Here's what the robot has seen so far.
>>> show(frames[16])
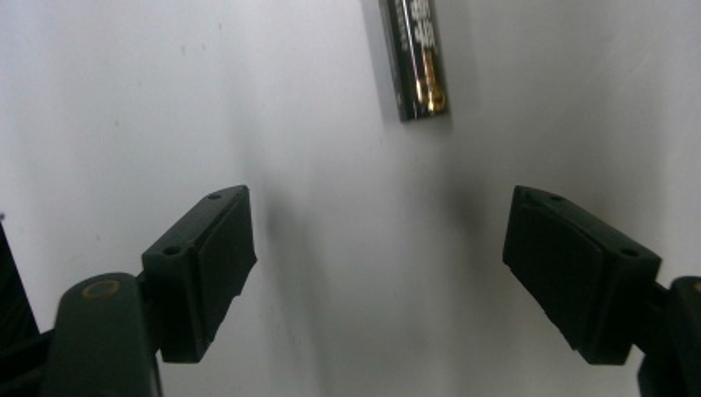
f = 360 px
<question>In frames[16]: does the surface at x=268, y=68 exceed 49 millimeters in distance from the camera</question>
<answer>yes</answer>
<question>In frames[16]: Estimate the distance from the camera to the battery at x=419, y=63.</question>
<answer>roughly 93 millimeters</answer>
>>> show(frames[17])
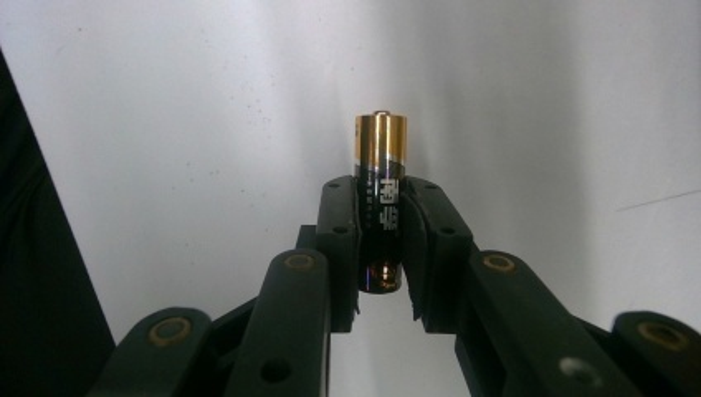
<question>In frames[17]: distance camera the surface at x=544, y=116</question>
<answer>roughly 135 millimeters</answer>
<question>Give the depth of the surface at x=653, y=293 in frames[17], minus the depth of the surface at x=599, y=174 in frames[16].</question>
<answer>37 millimeters</answer>
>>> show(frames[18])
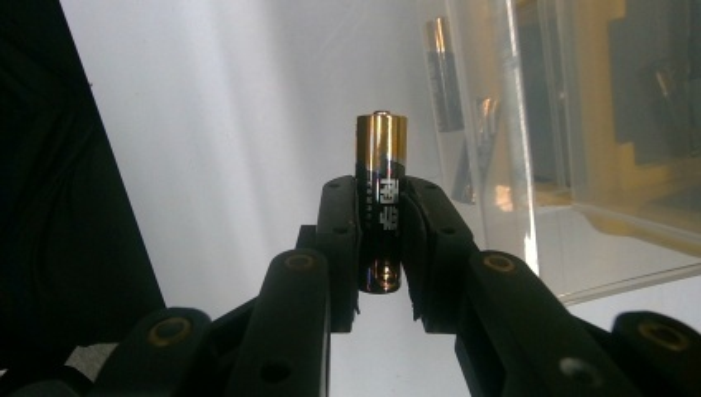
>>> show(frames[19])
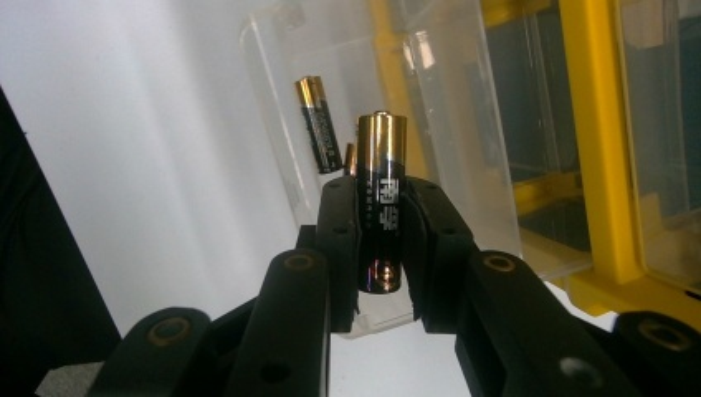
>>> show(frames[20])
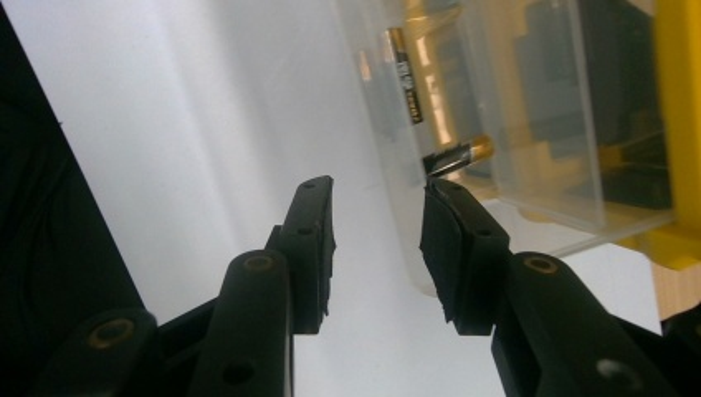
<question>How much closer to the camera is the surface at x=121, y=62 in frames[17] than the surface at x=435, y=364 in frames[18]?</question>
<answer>208 millimeters</answer>
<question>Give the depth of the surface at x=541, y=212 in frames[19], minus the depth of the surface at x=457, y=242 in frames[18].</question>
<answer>130 millimeters</answer>
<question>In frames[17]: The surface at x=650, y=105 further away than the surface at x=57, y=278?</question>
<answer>no</answer>
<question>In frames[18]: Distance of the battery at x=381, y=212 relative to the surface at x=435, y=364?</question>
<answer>roughly 290 millimeters</answer>
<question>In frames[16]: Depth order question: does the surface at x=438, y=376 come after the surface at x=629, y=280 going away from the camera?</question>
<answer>yes</answer>
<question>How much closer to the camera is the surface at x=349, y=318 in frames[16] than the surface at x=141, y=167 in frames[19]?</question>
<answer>172 millimeters</answer>
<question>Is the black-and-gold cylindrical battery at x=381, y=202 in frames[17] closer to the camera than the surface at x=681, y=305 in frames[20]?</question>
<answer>yes</answer>
